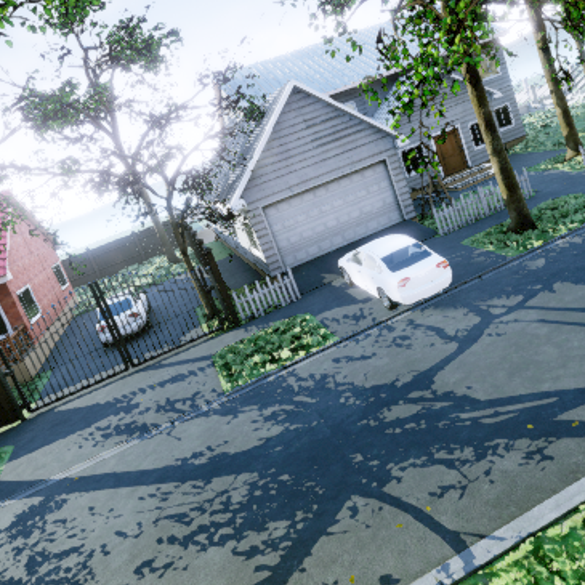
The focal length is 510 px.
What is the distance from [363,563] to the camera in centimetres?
657

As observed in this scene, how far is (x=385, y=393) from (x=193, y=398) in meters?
5.12

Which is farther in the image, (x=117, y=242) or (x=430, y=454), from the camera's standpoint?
(x=117, y=242)

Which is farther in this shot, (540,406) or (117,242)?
(117,242)

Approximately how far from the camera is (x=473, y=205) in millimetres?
17747

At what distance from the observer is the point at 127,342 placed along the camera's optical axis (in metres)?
18.9

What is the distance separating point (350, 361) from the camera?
11.6 meters

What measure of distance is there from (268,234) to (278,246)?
581 mm

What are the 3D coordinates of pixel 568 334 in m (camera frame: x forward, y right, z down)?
(9.41, 5.04, 0.72)

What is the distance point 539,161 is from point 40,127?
20.5 meters

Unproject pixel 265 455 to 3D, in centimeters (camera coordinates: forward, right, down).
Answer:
(942, -46, 281)

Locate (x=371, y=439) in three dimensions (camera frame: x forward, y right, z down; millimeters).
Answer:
(8714, 1297, 2358)

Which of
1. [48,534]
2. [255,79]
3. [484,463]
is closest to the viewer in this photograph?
[484,463]

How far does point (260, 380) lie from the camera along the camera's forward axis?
1246cm

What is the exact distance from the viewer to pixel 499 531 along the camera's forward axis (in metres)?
6.28

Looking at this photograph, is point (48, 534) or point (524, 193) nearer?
point (48, 534)

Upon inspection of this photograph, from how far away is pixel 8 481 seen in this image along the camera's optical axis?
12.2 metres

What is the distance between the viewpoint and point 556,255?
1287 centimetres

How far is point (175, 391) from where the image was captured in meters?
13.4

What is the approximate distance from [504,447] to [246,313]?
10.6 metres

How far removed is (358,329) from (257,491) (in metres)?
5.51

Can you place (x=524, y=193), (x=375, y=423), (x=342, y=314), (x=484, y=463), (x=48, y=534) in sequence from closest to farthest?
(x=484, y=463), (x=375, y=423), (x=48, y=534), (x=342, y=314), (x=524, y=193)

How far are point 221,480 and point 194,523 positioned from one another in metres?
0.92
